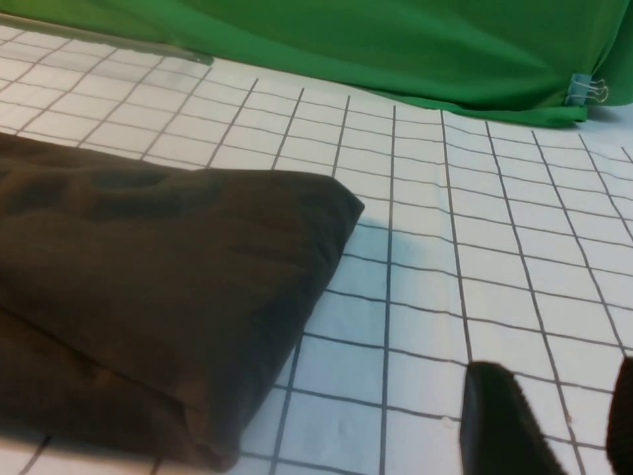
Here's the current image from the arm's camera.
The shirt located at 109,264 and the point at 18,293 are 0.039 metres apart.
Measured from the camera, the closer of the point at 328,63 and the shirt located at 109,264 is the shirt located at 109,264.
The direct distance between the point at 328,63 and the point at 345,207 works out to 0.317 metres.
